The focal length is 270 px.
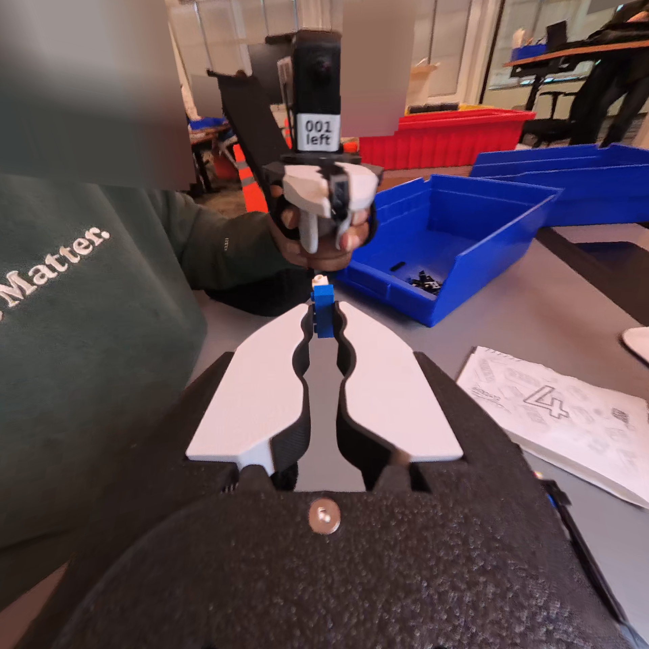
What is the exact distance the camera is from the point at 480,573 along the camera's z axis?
0.043 m

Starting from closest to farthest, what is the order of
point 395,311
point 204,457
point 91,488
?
point 204,457 < point 91,488 < point 395,311

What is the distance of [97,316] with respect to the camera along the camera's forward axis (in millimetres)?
206

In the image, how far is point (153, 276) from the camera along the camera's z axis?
26.6cm

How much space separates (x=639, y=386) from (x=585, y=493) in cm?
13.8

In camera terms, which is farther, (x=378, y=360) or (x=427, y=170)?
(x=427, y=170)

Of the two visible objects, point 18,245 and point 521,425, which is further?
point 521,425

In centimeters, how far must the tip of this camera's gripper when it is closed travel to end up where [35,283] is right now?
18.3

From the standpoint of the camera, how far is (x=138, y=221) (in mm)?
269

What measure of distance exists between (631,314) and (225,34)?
7092 millimetres

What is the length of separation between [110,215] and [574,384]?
438 millimetres

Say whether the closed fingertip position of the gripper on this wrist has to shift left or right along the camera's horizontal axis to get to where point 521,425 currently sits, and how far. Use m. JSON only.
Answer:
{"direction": "right", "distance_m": 0.162}

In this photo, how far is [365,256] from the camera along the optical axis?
477 millimetres

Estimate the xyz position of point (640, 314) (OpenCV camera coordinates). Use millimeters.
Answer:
(379, -12, 326)

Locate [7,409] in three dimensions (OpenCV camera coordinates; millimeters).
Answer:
(-179, 48, 154)

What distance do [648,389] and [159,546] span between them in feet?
1.267

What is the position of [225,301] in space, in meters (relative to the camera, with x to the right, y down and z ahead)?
(-0.148, -0.035, 0.408)

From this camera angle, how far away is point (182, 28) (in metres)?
4.697

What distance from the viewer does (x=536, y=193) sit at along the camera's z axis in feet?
1.329

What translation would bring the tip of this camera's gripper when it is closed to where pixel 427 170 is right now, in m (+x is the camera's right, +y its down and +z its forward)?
(0.267, -0.388, 0.558)

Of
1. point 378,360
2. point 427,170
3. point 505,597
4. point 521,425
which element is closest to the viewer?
point 505,597

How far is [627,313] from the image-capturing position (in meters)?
0.330

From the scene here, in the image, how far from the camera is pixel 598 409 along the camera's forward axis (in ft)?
0.765

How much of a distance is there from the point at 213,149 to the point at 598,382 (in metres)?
4.894

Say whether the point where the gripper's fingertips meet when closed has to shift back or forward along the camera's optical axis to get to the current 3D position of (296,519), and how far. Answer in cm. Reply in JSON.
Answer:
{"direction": "back", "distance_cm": 9.5}

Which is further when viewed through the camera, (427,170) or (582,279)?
(427,170)

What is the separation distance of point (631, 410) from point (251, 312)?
408 mm
